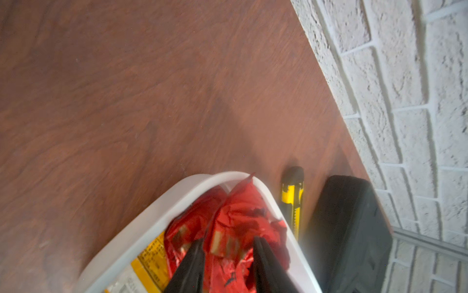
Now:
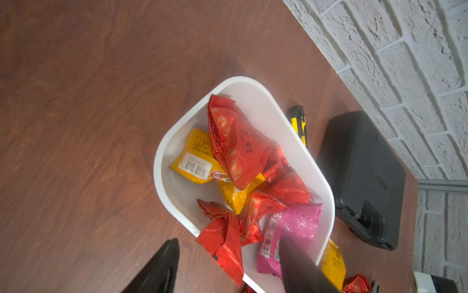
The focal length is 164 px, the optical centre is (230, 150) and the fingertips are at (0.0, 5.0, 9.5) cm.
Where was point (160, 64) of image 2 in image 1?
[100, 109]
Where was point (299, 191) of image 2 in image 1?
out of view
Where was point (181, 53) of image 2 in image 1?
[143, 92]
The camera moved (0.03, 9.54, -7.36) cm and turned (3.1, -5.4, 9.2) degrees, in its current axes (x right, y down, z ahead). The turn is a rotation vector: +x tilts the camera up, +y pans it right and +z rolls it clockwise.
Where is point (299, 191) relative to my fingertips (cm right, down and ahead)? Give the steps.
Match in image 1: out of view, so can't triangulate
Depth ≈ 20.4 cm
Right of the camera ≈ 8.6 cm
Down from the camera ≈ 4.8 cm
Offset = (right, down, depth) - fingertips = (8.6, 4.8, 20.4) - (0.0, 5.0, 9.5) = (8.6, -0.2, 10.9) cm
Between the fingers? no
